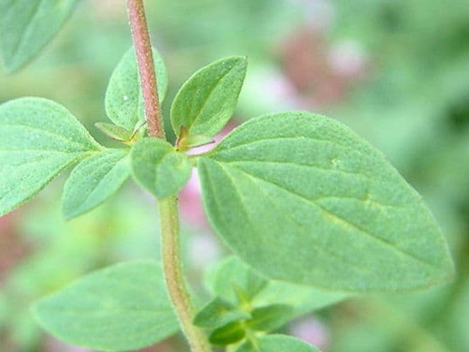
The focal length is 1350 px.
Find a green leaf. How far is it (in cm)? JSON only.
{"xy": [319, 208], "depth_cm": 13.2}
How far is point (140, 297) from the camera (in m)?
0.166
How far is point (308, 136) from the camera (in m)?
0.136
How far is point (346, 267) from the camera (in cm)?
12.7
